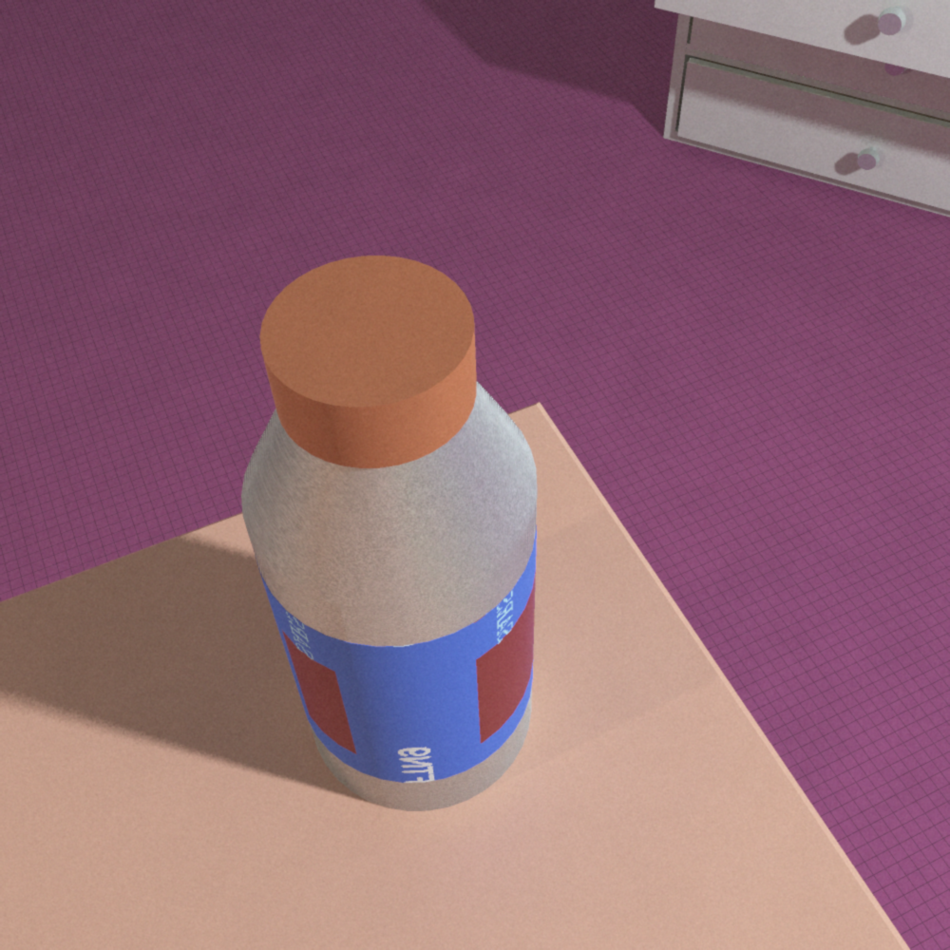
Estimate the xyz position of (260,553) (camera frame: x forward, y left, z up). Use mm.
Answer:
(176, 34, -12)

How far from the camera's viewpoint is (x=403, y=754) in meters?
0.211

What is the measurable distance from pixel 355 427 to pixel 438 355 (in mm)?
15

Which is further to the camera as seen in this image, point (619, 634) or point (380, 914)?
point (619, 634)

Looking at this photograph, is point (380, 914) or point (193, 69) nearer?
point (380, 914)

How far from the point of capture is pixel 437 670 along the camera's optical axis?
187 millimetres

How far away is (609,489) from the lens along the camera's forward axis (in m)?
1.234

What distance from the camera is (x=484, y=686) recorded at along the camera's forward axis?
20.0 cm

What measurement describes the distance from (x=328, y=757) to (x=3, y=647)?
86mm

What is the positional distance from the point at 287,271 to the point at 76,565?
0.490m

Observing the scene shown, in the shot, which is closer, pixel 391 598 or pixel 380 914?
pixel 391 598

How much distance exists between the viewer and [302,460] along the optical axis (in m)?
0.164

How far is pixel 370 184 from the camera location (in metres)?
1.576

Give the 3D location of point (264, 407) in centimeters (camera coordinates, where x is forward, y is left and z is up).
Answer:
(132.3, 24.8, 8.0)

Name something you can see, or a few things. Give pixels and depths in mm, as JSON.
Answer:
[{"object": "bottle", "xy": [395, 533], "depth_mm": 165}]

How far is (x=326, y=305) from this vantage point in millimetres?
160

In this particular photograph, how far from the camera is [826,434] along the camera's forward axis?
127.4 centimetres

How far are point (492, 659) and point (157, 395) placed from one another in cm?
121.2
